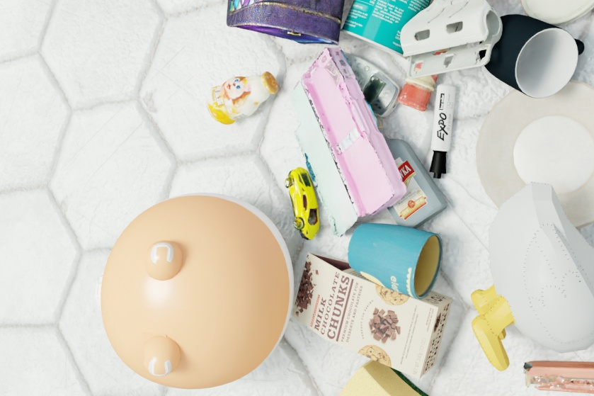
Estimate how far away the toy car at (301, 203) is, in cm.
93.9
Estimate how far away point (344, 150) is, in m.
0.88
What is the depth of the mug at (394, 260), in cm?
84.7
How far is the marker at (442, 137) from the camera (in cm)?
87.2
